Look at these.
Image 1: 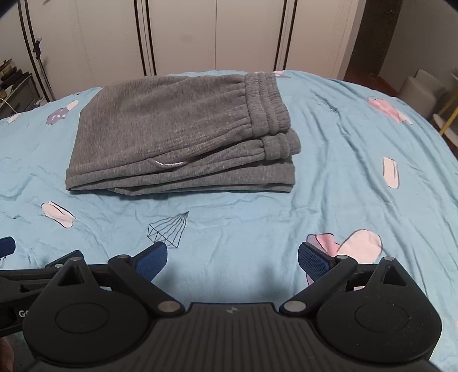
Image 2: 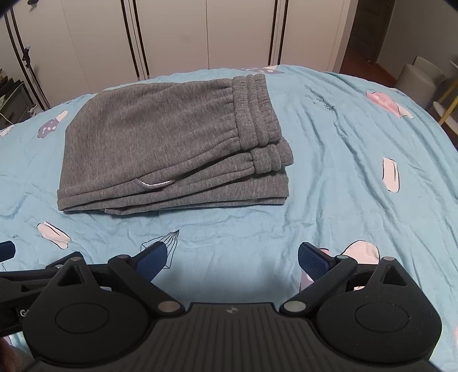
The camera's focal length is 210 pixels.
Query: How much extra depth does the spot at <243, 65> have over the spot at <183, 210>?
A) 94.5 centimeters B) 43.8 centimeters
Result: A)
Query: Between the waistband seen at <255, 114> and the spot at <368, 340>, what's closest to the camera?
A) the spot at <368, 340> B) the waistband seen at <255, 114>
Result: A)
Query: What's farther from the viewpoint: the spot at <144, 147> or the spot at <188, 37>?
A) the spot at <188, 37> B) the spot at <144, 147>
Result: A)
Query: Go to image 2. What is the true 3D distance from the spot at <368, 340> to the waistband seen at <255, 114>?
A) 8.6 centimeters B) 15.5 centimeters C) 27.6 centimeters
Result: C)
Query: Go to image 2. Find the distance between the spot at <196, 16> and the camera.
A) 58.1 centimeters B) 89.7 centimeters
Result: B)
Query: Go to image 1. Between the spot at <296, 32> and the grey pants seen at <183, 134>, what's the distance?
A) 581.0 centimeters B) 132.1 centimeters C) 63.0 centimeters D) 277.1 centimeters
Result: B)
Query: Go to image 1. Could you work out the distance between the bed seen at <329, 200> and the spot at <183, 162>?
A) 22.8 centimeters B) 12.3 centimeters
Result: A)
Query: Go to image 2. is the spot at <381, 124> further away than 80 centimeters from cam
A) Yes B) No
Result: B)
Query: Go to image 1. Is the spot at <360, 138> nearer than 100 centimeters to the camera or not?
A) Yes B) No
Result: A)
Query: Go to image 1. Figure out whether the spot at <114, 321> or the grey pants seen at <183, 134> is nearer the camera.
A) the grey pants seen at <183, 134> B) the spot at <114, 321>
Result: B)
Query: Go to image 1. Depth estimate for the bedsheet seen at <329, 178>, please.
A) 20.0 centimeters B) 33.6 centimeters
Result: B)
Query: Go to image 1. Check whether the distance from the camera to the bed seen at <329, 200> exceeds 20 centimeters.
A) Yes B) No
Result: A)
